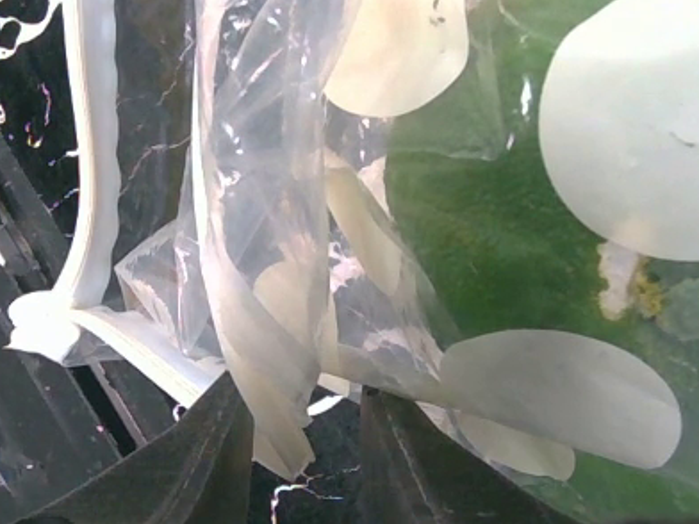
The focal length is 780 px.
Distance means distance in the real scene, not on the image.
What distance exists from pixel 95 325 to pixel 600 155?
11.7cm

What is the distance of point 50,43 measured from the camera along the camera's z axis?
25.5 cm

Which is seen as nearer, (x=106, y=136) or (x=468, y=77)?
(x=468, y=77)

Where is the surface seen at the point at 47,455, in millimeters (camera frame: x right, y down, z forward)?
(-122, 78, 304)

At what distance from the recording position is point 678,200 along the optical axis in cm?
10.5

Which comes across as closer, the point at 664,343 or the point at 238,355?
the point at 664,343

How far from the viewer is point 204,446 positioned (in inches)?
4.00

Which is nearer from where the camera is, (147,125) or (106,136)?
(106,136)

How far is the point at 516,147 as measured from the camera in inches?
4.39

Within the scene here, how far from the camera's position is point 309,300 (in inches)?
5.17

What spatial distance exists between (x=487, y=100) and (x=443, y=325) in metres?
0.037

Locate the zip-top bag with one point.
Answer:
(268,204)

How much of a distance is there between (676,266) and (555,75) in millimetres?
31

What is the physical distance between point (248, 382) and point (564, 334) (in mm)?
53

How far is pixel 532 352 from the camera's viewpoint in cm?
12.1

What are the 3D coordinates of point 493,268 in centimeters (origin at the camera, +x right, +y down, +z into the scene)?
(2.2, 0.1, 12.0)

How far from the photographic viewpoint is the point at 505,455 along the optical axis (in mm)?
132

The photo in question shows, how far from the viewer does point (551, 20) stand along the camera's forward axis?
0.345 ft
